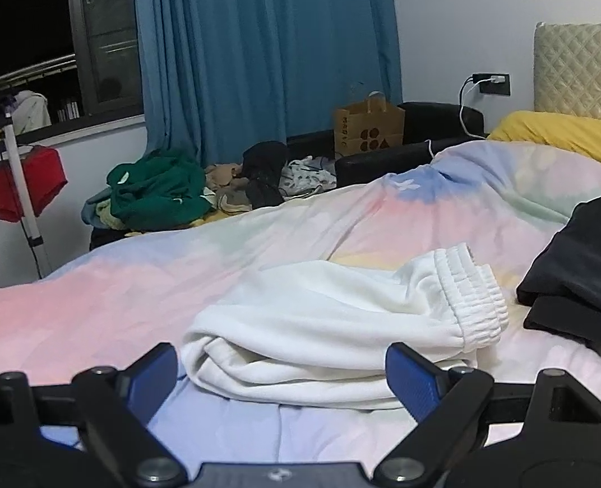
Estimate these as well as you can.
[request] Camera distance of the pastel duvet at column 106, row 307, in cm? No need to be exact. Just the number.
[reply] 61
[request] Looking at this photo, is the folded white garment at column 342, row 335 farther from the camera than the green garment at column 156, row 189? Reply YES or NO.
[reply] NO.
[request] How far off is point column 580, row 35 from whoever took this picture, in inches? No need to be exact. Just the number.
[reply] 41
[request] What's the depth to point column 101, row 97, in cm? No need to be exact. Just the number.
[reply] 173
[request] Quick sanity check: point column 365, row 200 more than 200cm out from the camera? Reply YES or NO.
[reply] NO.
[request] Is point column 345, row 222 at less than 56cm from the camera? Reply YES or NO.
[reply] NO.
